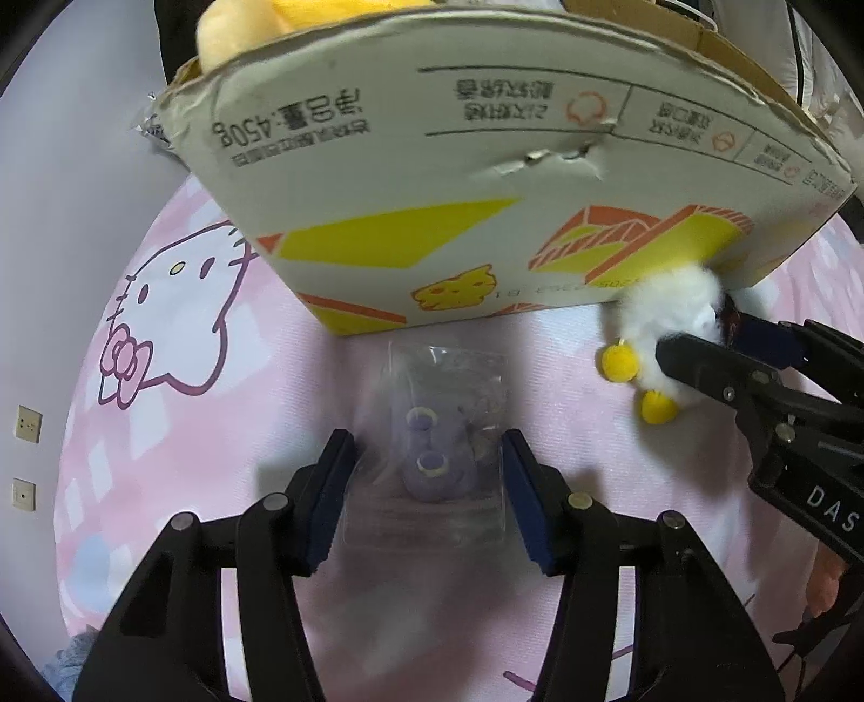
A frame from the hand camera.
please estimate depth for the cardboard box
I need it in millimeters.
Roughly 54 millimetres
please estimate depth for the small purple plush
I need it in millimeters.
Roughly 107 millimetres
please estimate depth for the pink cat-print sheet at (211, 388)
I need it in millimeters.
Roughly 131 millimetres
